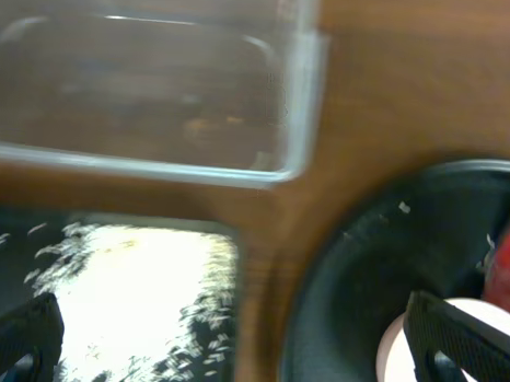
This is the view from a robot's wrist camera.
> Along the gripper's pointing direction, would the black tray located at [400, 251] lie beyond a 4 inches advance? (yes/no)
Yes.
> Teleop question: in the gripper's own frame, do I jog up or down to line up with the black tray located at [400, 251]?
Down.
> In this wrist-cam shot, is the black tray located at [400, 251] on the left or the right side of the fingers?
right
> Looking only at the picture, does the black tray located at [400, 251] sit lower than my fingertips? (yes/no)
No.
